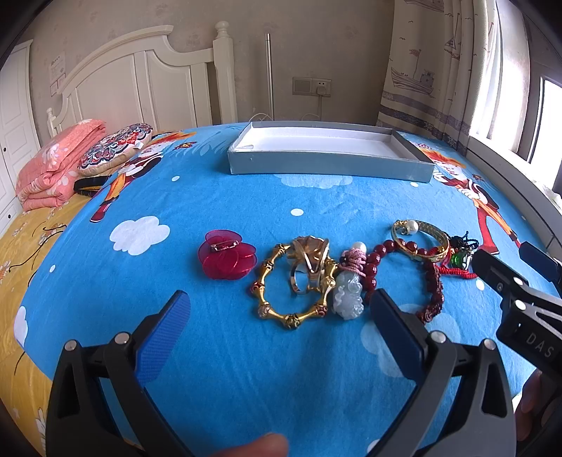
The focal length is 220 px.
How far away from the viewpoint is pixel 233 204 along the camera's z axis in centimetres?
23.2

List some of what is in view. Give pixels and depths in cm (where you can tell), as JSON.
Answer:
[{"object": "pale jade pendant", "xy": [347, 295], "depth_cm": 13.5}, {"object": "red bead bracelet", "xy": [429, 277]}, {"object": "empty grey box", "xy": [328, 155], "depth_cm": 25.4}, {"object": "red brooch", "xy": [226, 259], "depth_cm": 15.0}, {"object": "patterned cushion", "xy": [113, 148], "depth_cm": 58.3}, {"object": "pink folded quilt", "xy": [56, 165]}]

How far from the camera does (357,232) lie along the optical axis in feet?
0.64

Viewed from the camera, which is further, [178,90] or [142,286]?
[178,90]

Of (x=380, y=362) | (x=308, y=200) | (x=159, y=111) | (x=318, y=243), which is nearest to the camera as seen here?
(x=380, y=362)

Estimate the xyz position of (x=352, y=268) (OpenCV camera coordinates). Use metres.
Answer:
(0.052, 0.026, 0.148)

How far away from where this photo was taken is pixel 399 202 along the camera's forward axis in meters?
0.23

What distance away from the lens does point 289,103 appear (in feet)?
2.92

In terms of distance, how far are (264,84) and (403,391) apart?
108.1 cm

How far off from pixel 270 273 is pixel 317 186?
0.446 feet

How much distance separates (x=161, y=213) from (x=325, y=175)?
21.0 cm

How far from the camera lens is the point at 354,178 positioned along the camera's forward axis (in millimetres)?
269

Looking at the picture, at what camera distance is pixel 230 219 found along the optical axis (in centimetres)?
21.3

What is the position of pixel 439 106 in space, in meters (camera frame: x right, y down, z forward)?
(0.515, -0.405, 0.469)

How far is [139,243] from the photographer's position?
0.19 m

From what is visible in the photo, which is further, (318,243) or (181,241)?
(181,241)

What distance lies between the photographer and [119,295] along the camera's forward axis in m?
0.14

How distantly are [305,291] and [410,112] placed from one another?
75.7cm
